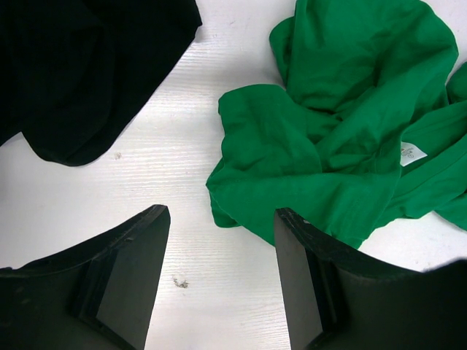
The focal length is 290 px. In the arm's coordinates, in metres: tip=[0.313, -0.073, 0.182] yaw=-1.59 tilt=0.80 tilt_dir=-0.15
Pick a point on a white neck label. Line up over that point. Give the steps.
White neck label: pixel (413, 153)
Spot straight below the gripper: (209, 187)
Error right in the picture ≈ 0.203 m
Error up in the picture ≈ 0.032 m
Picture right, in the arm's axes = (cos(yaw), sin(yaw)) = (cos(-1.59), sin(-1.59)) = (-0.019, -1.000)
Picture up, in the arm's axes = (-sin(yaw), cos(yaw)) = (1.000, -0.019)
Move = error right × picture right + error up × picture up = 0.203 × (-0.019, -1.000) + 0.032 × (1.000, -0.019) = (0.028, -0.204) m
New position = tip + move = (0.313, -0.073) + (0.028, -0.204) = (0.341, -0.277) m
Distance to move = √(0.028² + (-0.204)²) = 0.206 m
Lined up to begin with (within 0.02 m)? 0.206 ≥ 0.02, so no
